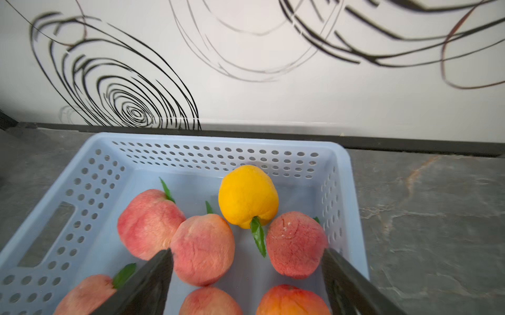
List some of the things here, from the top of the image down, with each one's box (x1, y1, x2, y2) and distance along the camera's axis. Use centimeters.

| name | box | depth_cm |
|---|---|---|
| light blue plastic basket | [0, 133, 368, 315] | 23.4 |
| yellow fruit | [219, 165, 279, 229] | 18.9 |
| red peach | [117, 189, 185, 260] | 19.1 |
| red peach | [266, 212, 328, 279] | 16.3 |
| red peach | [171, 214, 235, 286] | 16.9 |
| red peach | [53, 275, 116, 315] | 17.7 |

